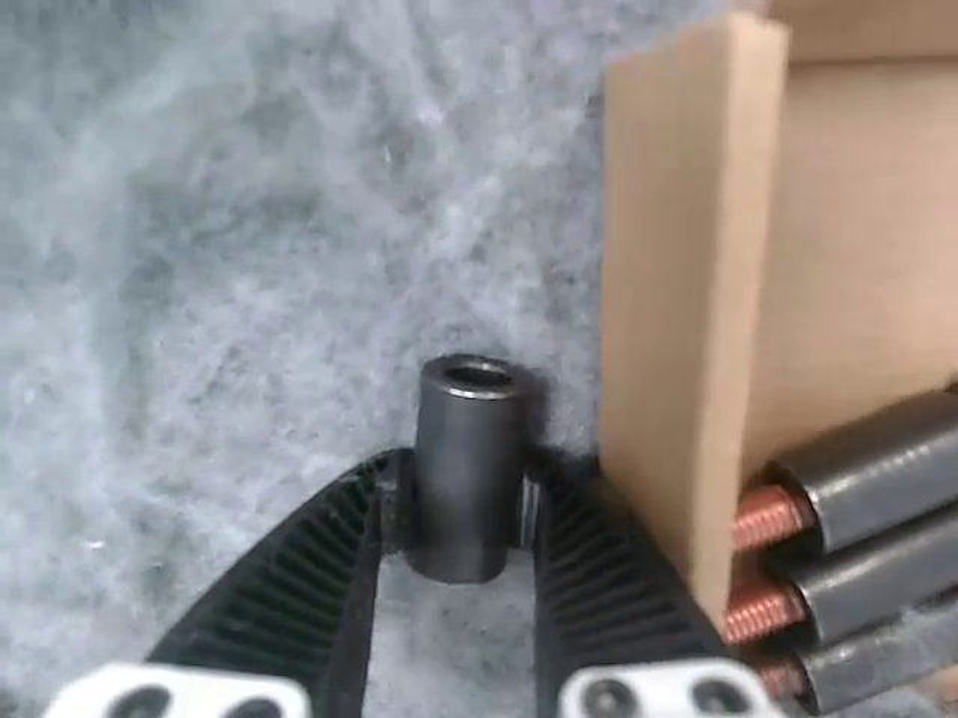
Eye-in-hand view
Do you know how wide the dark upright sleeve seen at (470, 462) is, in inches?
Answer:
Approx. 0.7 in
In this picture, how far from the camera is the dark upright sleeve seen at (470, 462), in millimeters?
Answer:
Approx. 109 mm
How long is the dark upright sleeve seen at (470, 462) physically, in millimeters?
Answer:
Approx. 39 mm
